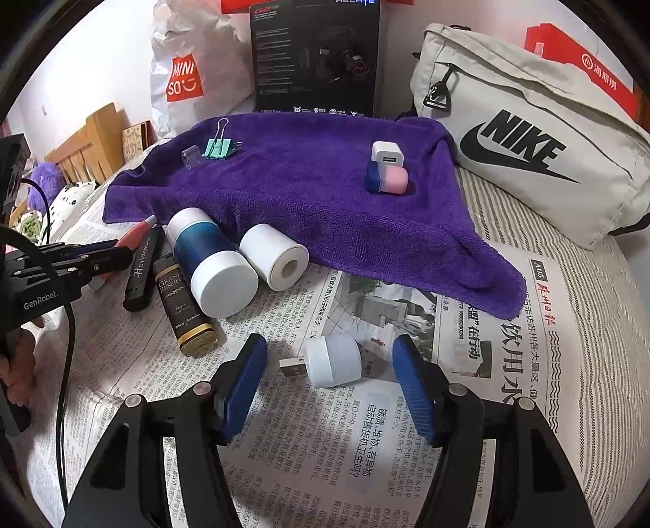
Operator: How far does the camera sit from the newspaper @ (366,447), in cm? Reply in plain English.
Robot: The z-distance from the camera to the newspaper @ (366,447) is 9.0 centimetres.
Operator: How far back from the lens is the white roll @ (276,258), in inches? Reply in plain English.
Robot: From where the picture was taken, the white roll @ (276,258) is about 4.9 inches away.
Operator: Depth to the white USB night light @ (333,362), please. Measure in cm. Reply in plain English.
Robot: In this image, the depth of the white USB night light @ (333,362) is roughly 10.2 centimetres.
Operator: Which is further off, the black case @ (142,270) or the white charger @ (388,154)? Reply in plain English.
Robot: Of the two, the black case @ (142,270) and the white charger @ (388,154), the farther is the white charger.
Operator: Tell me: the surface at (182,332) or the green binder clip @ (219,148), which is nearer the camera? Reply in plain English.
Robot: Of the surface at (182,332) and the green binder clip @ (219,148), nearest the camera position is the surface at (182,332).
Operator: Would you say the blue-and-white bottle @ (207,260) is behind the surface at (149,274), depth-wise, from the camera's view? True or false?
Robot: false
